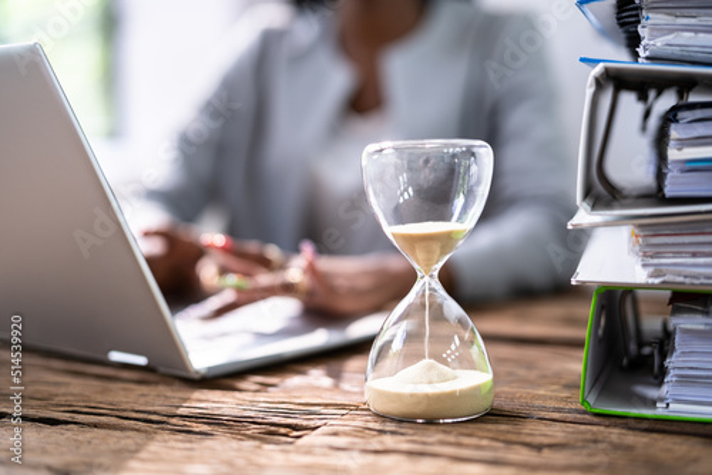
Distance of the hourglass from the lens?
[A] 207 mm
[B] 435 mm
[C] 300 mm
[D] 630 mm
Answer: D
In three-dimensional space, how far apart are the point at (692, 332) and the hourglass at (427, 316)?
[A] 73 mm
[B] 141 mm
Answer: B
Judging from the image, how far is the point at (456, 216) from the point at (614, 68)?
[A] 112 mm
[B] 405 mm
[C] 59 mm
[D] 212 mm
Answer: A
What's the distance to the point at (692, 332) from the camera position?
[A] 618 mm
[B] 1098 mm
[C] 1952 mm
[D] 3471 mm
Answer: A
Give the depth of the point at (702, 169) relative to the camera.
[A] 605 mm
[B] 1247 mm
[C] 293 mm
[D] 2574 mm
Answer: A
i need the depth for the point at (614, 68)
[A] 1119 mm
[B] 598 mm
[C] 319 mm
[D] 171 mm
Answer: B
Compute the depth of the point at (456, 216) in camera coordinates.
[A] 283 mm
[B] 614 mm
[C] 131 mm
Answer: B
